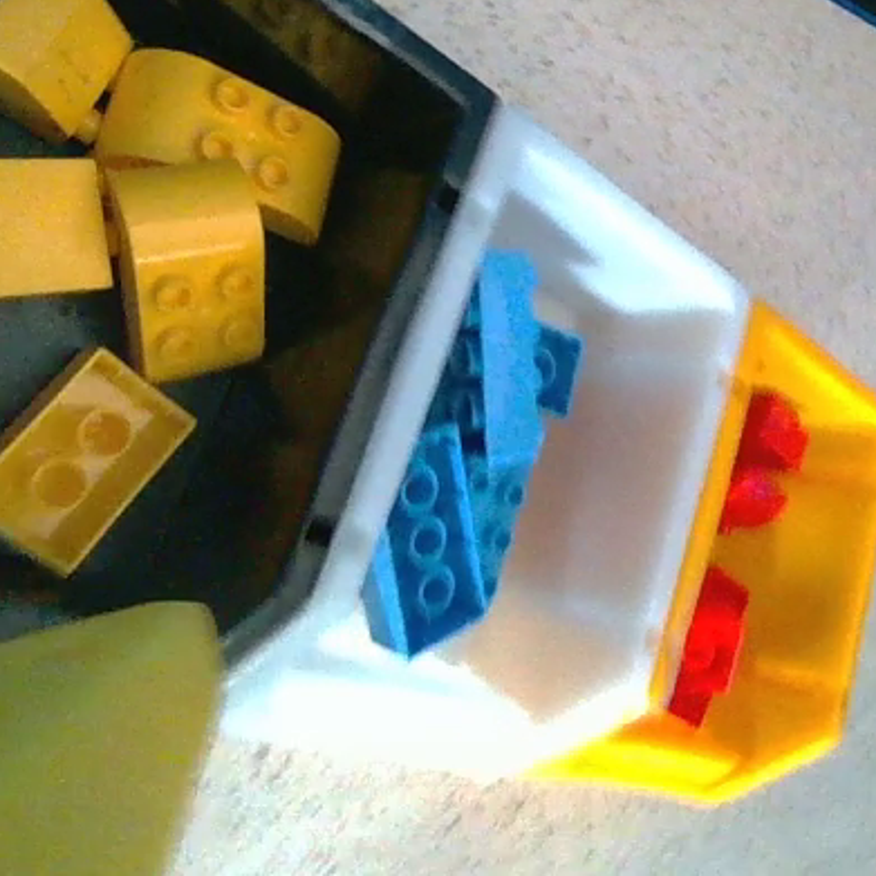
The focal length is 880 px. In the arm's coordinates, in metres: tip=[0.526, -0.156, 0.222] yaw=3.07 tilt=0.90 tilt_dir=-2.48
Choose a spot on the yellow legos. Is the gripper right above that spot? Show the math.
Yellow legos: pixel (191, 261)
Going straight down, the gripper lands at: (118, 511)
Gap right in the image ≈ 0.009 m
Gap up in the image ≈ 0.063 m
Image right, in the arm's axes = (cos(yaw), sin(yaw)) = (cos(3.07), sin(3.07)) = (-0.997, 0.072)
Image up, in the arm's axes = (-sin(yaw), cos(yaw)) = (-0.072, -0.997)
Move = gap right × image right + gap up × image up = 0.009 × (-0.997, 0.072) + 0.063 × (-0.072, -0.997) = (-0.014, -0.062) m
New position = tip + move = (0.526, -0.156) + (-0.014, -0.062) = (0.512, -0.218) m
Length of the move = √((-0.014)² + (-0.062)²) = 0.064 m
Lined up (within 0.02 m)? 0.064 ≥ 0.02, so no
